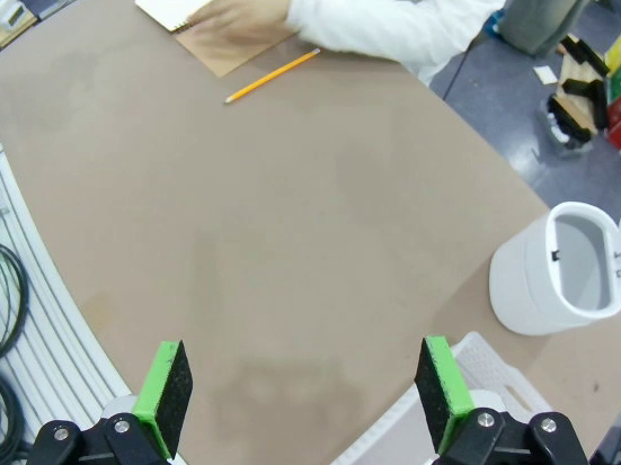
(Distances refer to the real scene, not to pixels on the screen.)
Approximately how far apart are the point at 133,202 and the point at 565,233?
559mm

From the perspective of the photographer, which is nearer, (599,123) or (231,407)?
(231,407)

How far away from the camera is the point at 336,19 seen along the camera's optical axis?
0.54m

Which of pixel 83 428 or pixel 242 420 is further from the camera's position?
pixel 83 428

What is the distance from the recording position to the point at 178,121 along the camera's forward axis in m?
0.55

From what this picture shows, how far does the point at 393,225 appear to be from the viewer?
52.1cm

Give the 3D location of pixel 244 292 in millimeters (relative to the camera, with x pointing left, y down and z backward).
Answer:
(78, 70, -476)

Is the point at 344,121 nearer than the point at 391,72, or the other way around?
the point at 344,121

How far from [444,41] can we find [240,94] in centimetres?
32.3

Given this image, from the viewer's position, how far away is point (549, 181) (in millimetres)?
1644

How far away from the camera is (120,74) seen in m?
0.58

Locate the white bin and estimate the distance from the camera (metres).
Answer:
(553, 269), 0.373 metres

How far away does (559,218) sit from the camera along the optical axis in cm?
42.2

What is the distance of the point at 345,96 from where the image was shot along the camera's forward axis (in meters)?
0.59

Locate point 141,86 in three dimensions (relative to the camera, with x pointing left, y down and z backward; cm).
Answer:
(26.1, -22.7, -56.9)

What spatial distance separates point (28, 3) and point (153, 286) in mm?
2633

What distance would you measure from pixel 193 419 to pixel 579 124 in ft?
6.51

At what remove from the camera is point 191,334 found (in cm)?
45.3
